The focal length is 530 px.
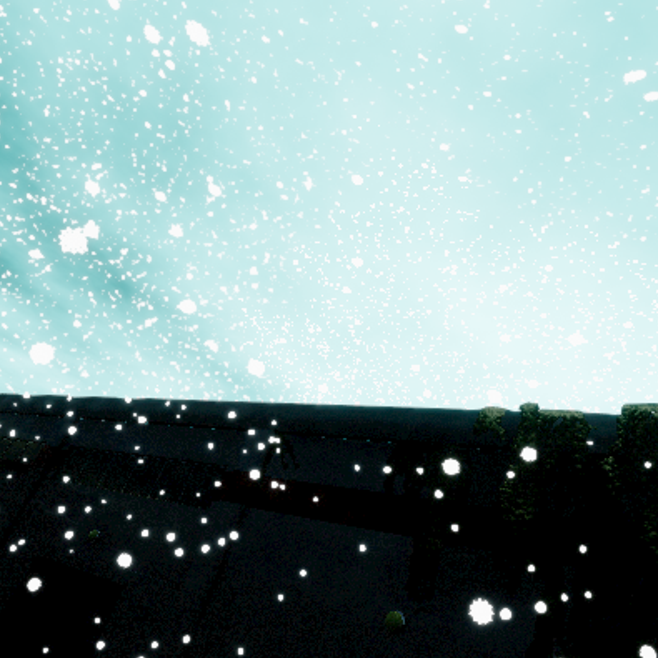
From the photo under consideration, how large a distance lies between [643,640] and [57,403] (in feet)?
77.5

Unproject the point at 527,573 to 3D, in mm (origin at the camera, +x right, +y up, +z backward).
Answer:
(4136, -5178, -10847)

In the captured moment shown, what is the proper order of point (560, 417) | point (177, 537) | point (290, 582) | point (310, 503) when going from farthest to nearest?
1. point (177, 537)
2. point (310, 503)
3. point (290, 582)
4. point (560, 417)

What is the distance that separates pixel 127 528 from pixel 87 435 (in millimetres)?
6037

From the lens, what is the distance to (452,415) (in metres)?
13.9

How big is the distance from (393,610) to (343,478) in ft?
12.4

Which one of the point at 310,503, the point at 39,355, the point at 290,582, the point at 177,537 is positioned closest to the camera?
the point at 39,355

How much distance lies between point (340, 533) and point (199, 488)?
5786 mm

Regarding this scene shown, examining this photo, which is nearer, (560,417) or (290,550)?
(560,417)

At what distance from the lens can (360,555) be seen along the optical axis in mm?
12862

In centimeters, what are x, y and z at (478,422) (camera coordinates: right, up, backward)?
(378, -244, -1333)

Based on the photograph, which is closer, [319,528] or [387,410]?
[319,528]

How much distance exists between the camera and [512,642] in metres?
10.2

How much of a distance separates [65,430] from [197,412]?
7467mm

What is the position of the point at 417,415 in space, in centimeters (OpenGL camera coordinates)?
(240, -245, -1442)

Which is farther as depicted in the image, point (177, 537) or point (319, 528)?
point (177, 537)

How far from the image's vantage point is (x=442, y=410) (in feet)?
46.4

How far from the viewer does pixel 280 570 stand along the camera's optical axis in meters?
13.7

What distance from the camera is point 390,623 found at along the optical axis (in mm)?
11326

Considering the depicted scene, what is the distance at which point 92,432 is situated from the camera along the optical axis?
2187cm

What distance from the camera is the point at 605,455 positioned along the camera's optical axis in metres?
11.5

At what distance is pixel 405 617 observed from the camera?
1144 cm

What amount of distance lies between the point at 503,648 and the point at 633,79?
10382mm
